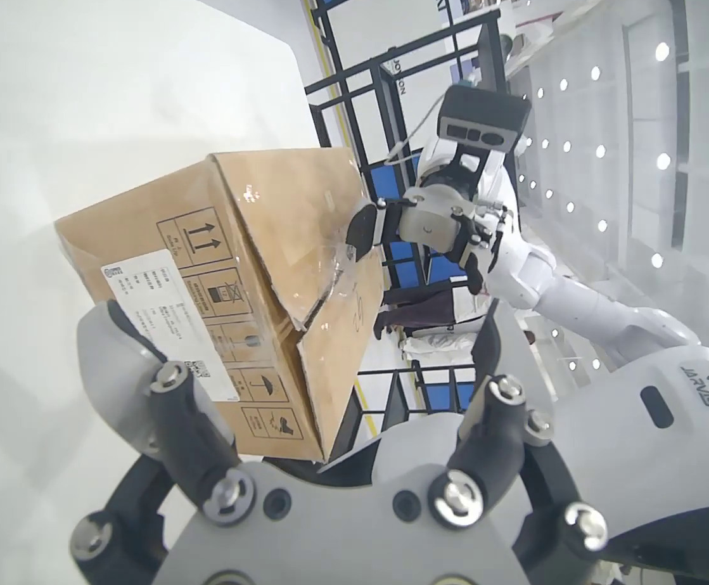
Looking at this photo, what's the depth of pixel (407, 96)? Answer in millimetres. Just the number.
2713
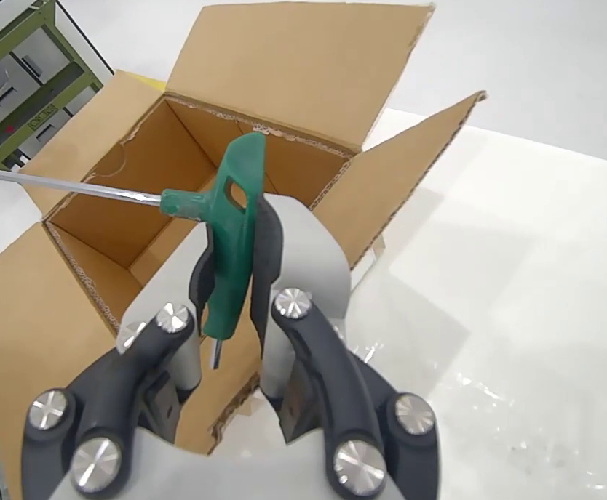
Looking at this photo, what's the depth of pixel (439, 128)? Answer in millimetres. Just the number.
169
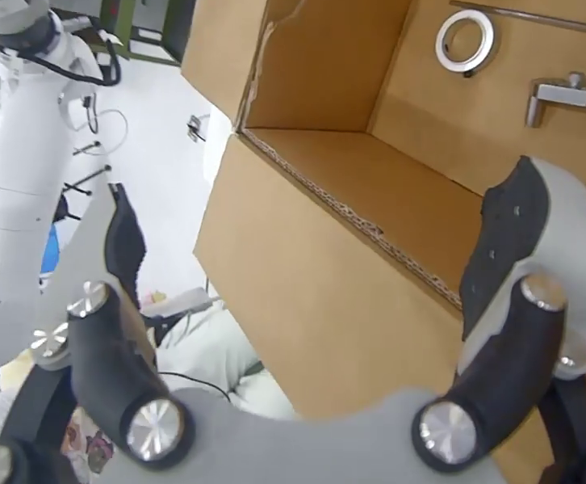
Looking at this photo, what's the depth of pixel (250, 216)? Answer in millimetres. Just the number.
293
